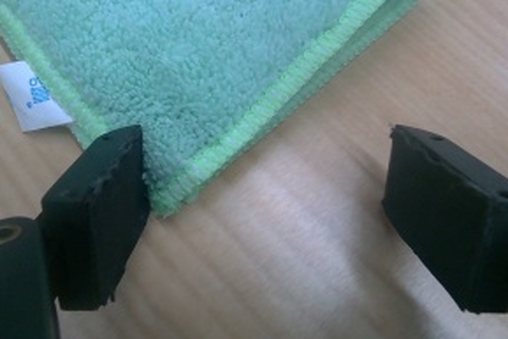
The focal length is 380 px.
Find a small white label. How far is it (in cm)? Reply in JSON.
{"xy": [41, 115], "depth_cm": 11.2}
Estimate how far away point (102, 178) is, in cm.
6.9
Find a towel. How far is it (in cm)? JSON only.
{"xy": [183, 23], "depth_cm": 11.2}
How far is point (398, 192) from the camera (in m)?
0.085
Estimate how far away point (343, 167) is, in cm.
10.9
